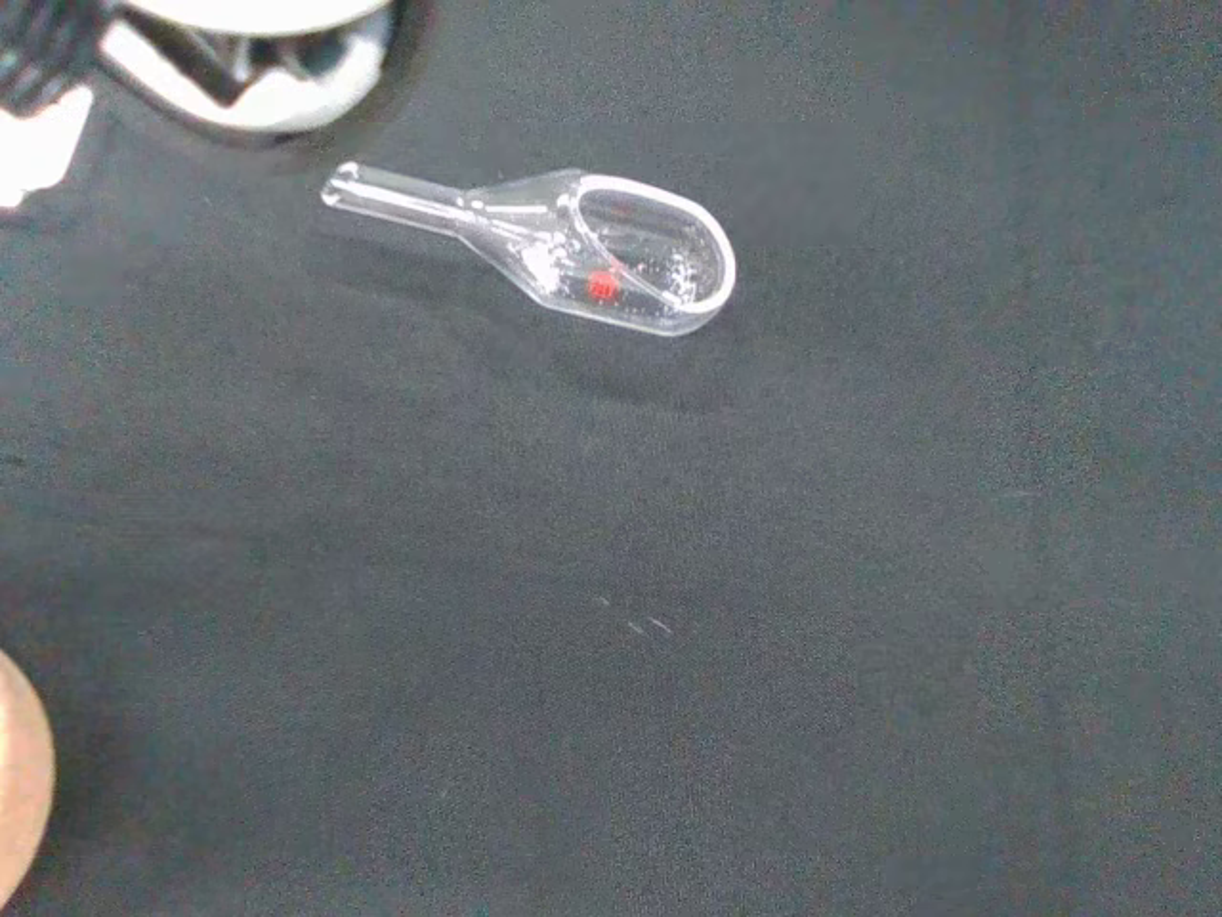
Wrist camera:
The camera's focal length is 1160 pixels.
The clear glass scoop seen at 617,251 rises 25 mm from the table.
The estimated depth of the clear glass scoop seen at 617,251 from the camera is 304 mm.
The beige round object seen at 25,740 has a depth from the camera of 224 mm.
